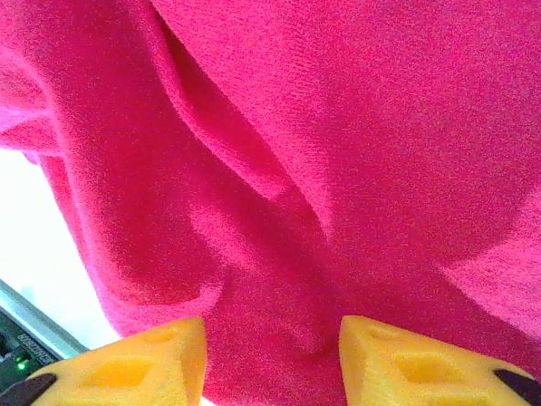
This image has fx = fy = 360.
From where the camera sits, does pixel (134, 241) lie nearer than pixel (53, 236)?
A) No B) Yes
B
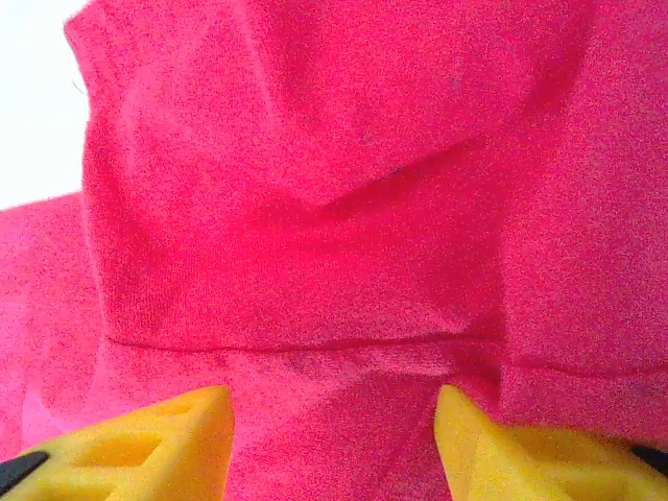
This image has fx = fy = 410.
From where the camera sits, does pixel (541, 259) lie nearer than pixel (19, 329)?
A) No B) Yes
B
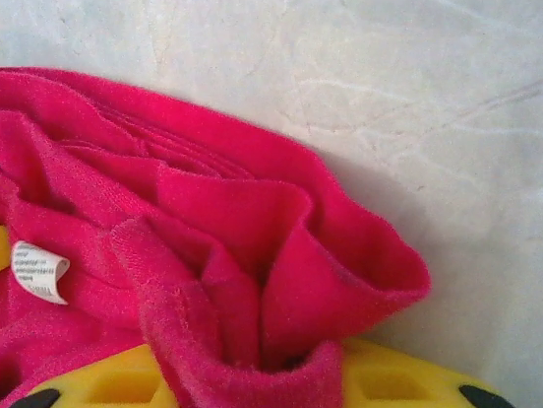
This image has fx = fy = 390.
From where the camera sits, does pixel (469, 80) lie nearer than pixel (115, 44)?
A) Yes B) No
A
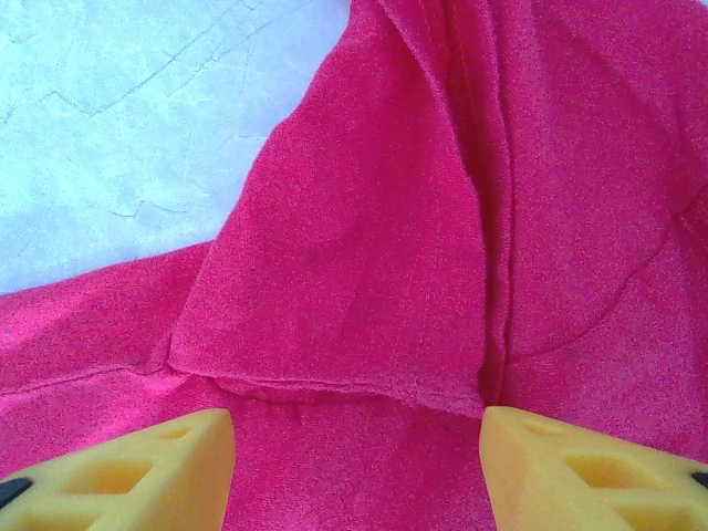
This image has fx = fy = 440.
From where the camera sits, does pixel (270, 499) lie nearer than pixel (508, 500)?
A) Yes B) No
B
